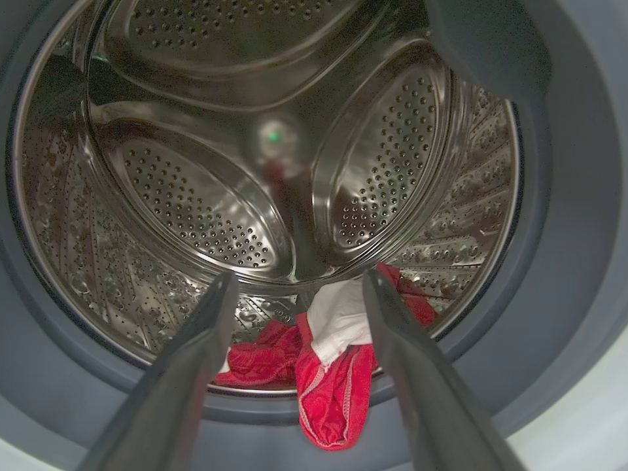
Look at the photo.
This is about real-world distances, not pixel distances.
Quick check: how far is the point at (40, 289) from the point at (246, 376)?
Roughly 6.7 in.
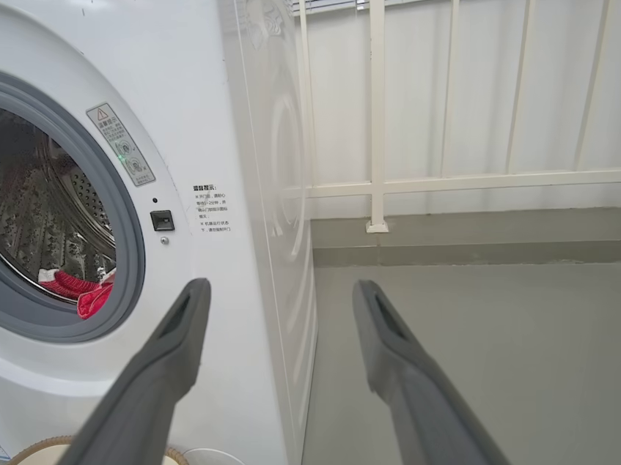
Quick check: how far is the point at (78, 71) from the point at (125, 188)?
Roughly 4.5 in.
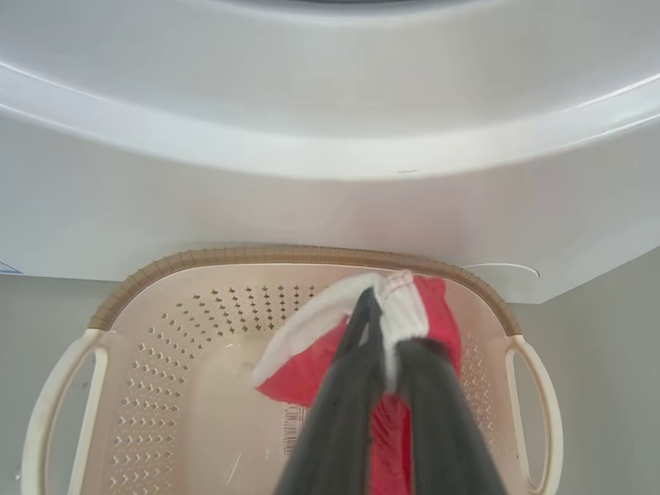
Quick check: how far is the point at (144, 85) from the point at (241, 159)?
Roughly 2.2 in.
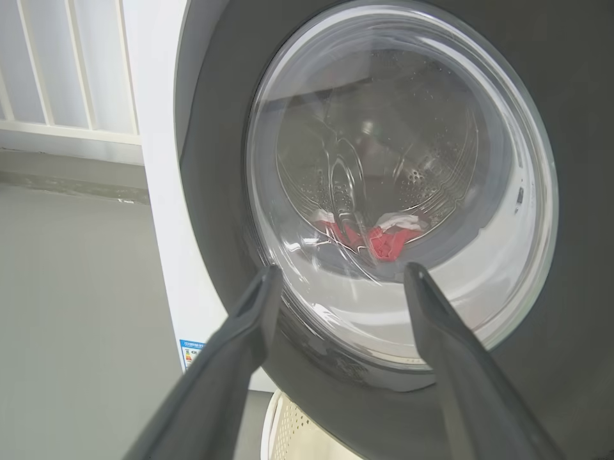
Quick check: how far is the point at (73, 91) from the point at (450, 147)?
Roughly 58.7 in.
